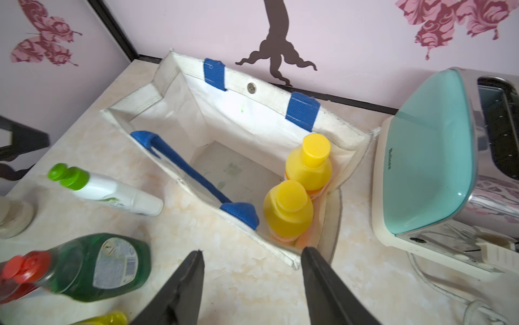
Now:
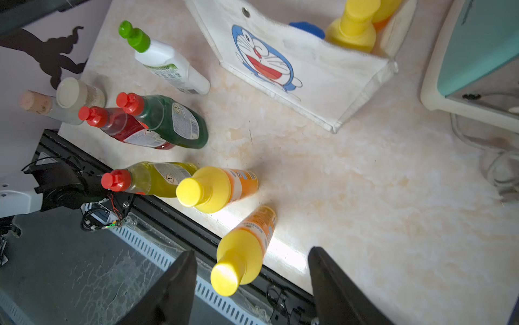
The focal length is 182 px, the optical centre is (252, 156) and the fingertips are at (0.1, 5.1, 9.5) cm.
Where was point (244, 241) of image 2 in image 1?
out of view
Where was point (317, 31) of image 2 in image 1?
[251, 216]
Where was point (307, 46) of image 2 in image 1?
[242, 226]
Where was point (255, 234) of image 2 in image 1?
out of view
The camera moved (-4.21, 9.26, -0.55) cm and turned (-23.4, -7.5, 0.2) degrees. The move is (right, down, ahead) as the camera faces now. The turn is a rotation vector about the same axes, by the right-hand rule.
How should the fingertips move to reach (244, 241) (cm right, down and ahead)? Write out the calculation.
In image 1: out of view, so can't triangulate
Depth by eye ≈ 20.3 cm
Right of the camera ≈ -0.9 cm
Down from the camera ≈ 8.9 cm
Offset = (right, down, depth) − fingertips = (-0.9, 8.9, 20.3) − (0.1, 5.1, 9.5) = (-1.0, 3.8, 10.8) cm
Is that point where the fingertips would close? no
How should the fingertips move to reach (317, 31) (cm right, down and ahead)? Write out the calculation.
In image 1: (251, 216)
Lens distortion: small, but non-square pixels can throw off triangulation
Depth by eye ≈ 17.7 cm
Right of the camera ≈ 6.3 cm
Down from the camera ≈ -11.4 cm
Offset = (right, down, depth) − fingertips = (6.3, -11.4, 17.7) − (0.1, 5.1, 9.5) = (6.2, -16.5, 8.2) cm
Is that point where the fingertips would close? no
